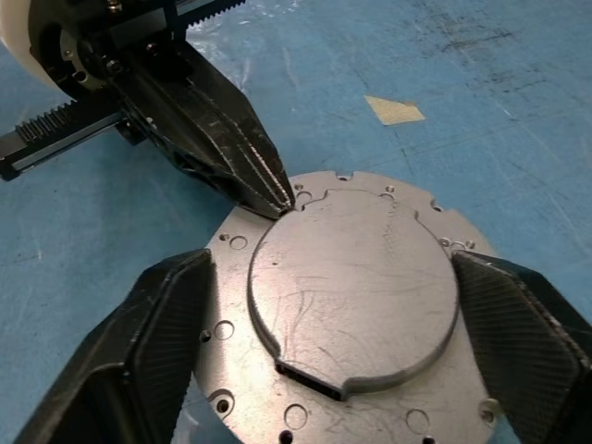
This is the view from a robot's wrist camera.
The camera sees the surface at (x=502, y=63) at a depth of 23 centimeters.
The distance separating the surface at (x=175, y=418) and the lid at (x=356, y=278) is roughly 5 centimeters.
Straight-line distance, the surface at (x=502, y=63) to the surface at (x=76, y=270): 27 centimeters.
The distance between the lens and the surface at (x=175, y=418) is 7 centimeters.
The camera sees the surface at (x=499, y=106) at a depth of 20 centimeters.
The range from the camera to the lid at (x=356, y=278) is 9 centimeters.
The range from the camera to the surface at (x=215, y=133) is 11 centimeters.
